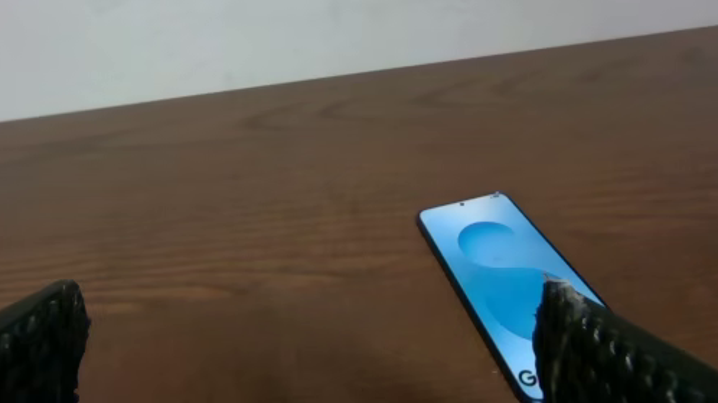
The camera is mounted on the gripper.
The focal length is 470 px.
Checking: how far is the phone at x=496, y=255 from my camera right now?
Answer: It's about 31.2cm away.
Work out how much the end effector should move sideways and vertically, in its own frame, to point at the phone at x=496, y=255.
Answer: Shift 11.9cm right and 13.0cm down.
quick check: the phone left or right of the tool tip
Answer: Right, judging by the image.
